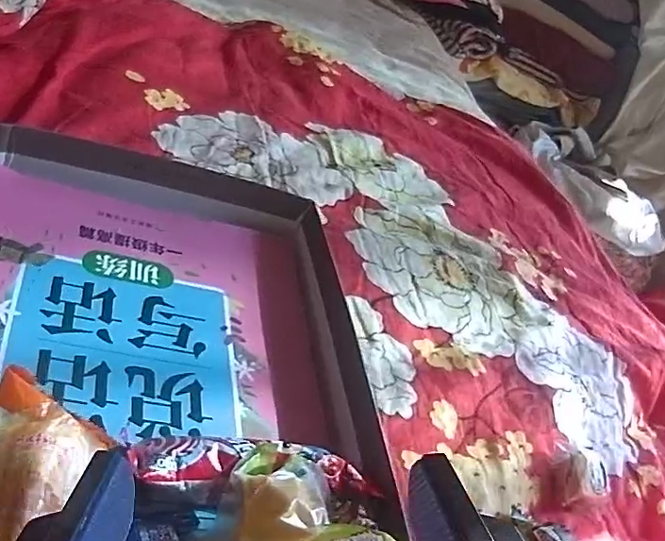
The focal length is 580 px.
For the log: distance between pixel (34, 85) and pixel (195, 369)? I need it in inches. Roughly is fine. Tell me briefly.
Straight-line distance, pixel (34, 85) to pixel (195, 369): 11 inches.
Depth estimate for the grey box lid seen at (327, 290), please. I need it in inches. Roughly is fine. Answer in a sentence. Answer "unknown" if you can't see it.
The camera is separated from the grey box lid seen at (327, 290) by 13 inches.
